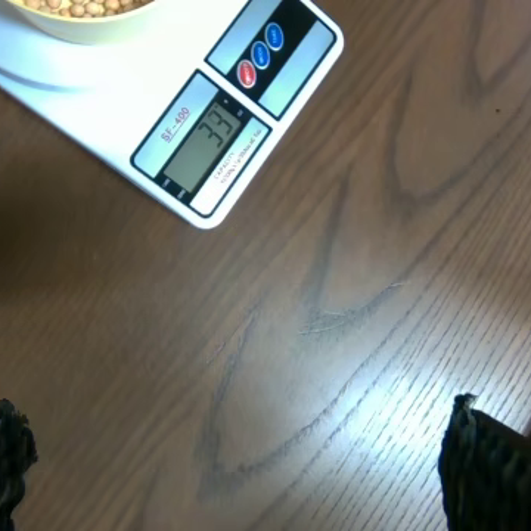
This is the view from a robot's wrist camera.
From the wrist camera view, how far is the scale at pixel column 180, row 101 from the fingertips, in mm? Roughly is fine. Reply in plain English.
220 mm from the fingertips.
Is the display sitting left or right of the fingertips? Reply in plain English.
Should be left.
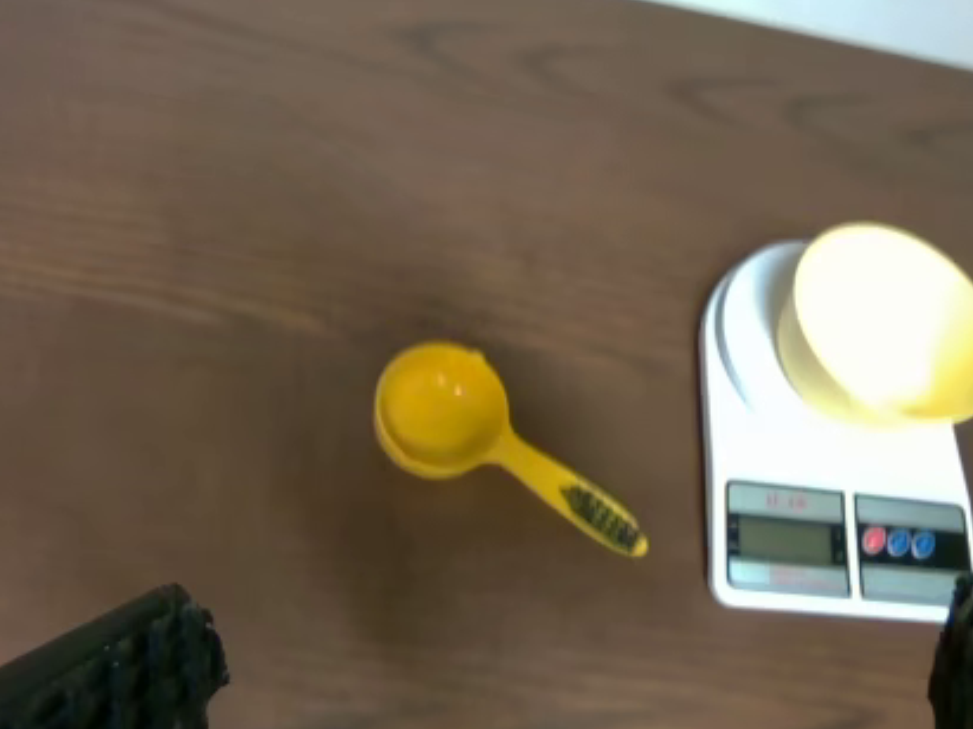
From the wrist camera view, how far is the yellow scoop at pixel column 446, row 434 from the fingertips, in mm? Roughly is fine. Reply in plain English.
292 mm from the fingertips.
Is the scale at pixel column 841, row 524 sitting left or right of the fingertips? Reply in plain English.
Should be right.
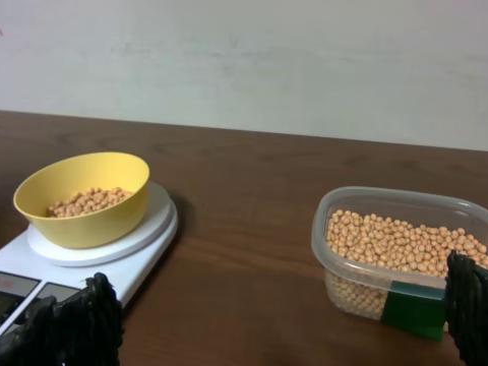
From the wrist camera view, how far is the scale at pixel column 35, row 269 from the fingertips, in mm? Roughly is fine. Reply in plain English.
303 mm from the fingertips.
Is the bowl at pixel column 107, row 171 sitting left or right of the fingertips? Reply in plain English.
Should be left.
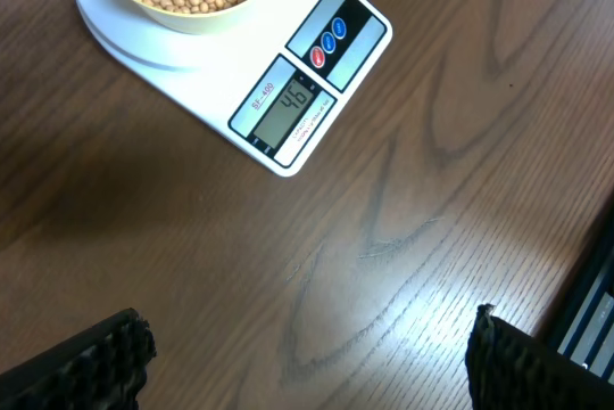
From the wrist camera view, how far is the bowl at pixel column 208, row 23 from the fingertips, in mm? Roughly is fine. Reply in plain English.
201 mm from the fingertips.
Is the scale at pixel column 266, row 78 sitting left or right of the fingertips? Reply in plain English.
Should be left.
